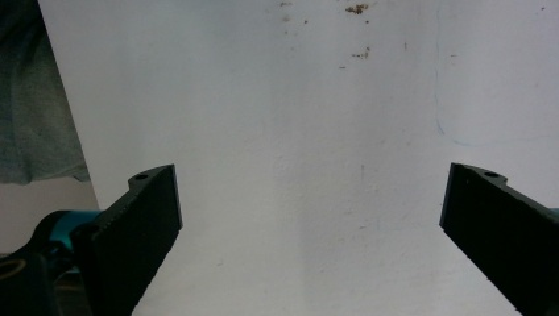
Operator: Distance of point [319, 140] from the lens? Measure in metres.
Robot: about 0.243 m
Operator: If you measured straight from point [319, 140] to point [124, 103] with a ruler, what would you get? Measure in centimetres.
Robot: about 16.5 cm
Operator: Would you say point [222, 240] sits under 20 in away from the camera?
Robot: yes
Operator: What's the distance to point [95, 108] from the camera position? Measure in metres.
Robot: about 0.236 m
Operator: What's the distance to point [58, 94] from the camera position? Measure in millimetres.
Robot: about 296 mm
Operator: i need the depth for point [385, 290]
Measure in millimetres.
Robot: about 283 mm
